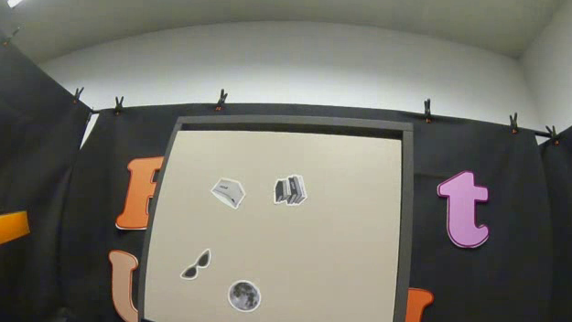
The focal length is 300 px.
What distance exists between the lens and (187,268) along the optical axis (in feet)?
1.15

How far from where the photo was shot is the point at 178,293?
336 mm

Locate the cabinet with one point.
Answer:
(287, 263)

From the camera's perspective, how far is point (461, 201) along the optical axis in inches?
31.41

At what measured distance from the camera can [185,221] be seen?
38.0 centimetres

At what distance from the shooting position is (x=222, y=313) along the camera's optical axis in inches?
12.45

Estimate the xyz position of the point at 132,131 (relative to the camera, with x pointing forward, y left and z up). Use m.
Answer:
(0.943, 0.550, 0.134)

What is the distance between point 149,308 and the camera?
32.8cm

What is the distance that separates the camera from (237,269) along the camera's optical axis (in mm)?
342

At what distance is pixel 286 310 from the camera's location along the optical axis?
1.009ft

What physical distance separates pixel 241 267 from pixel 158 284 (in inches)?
4.98

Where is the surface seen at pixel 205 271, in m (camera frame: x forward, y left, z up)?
(0.345, 0.109, -0.156)
